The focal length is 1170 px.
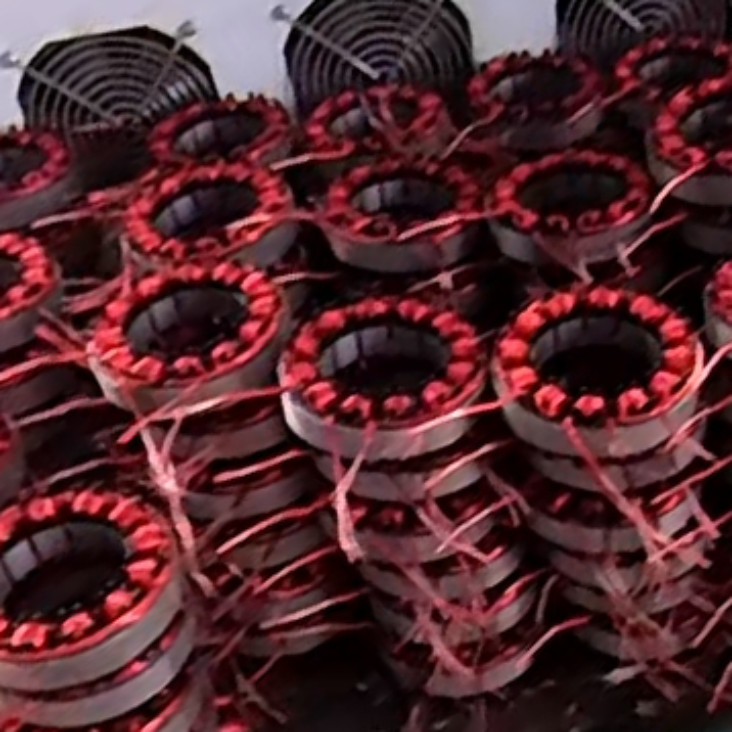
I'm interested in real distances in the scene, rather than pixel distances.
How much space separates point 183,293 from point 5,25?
0.254 metres

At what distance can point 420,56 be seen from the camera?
0.739 metres

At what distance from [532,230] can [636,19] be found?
0.233 m

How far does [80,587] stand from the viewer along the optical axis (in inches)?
19.80

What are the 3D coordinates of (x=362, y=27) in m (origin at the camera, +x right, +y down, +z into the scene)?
(0.001, -0.203, 0.729)

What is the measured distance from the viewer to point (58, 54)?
725 millimetres

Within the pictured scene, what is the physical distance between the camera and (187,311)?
1.840 ft

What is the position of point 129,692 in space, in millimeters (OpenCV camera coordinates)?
(-94, 132, 477)

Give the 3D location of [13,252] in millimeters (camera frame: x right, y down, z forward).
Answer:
(-176, -56, 628)

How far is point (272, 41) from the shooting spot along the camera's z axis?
2.396ft

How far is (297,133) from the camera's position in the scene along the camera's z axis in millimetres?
696

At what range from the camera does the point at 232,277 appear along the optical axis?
0.557 metres

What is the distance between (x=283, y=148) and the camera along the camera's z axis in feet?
2.259

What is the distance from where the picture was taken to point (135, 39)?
0.728 metres
